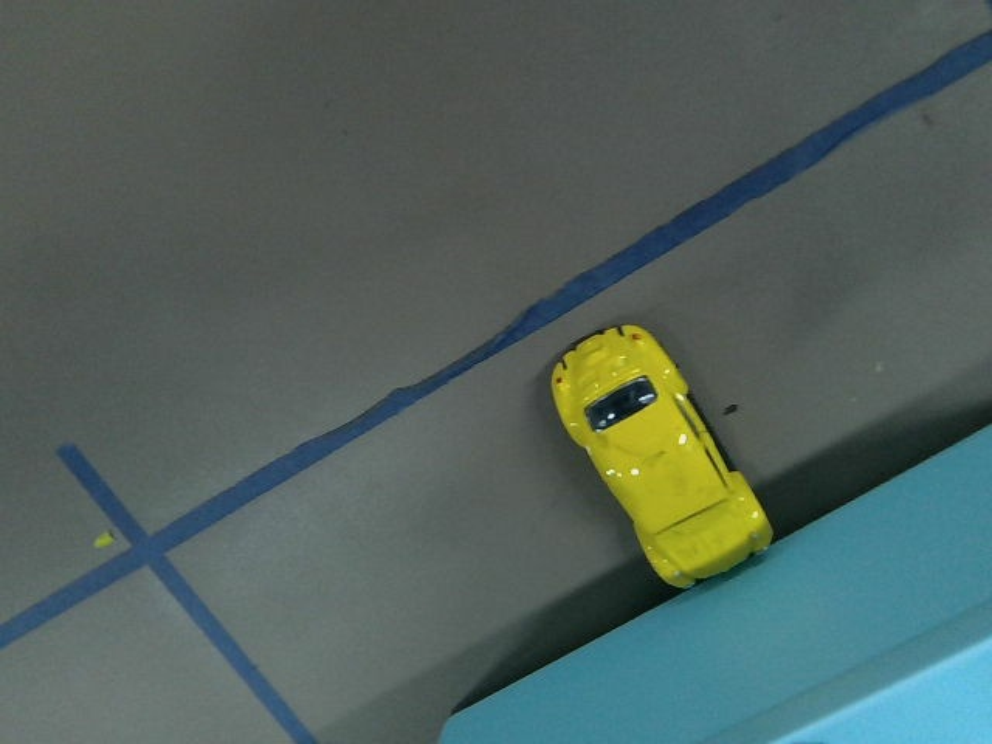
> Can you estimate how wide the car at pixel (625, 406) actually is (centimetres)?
4.0 centimetres
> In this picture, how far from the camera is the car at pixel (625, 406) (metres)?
0.247 metres
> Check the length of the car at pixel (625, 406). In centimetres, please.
9.7 centimetres
